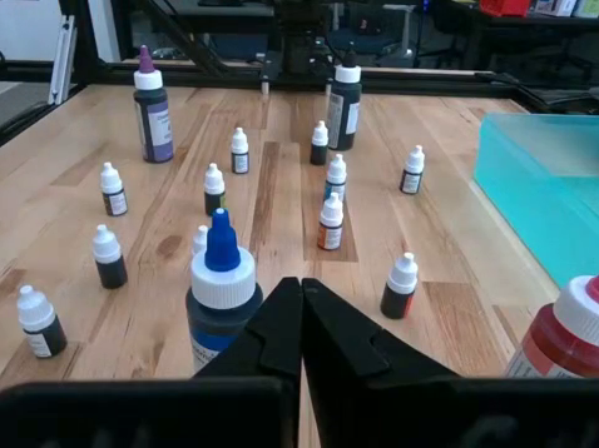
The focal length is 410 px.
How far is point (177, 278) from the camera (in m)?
0.306
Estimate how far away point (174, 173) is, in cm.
44.3
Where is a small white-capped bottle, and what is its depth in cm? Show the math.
Location: (331, 217)
Opposite edges: (328, 250), (334, 191)
Span in the image = sqrt((334 - 328)^2 + (250 - 191)^2) = 59 px
Real span: about 4.8 cm
Depth = focal length * real span / span in the image = 410 * 4.8 / 59 = 33.4 cm
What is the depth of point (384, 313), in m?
0.278
